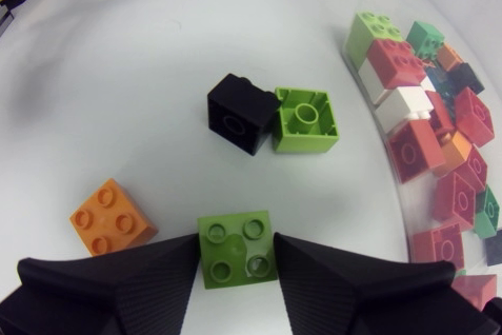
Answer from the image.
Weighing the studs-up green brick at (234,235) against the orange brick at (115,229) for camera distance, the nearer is the orange brick.
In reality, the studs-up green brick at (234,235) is 4 centimetres wide.
